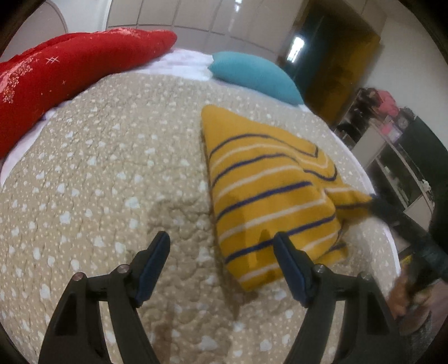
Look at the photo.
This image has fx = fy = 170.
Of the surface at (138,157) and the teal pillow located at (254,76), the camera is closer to the surface at (138,157).
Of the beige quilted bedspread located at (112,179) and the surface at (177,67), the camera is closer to the beige quilted bedspread located at (112,179).
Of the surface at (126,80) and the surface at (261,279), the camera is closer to the surface at (261,279).
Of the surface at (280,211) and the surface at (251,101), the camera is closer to the surface at (280,211).
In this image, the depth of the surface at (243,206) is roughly 16 centimeters.
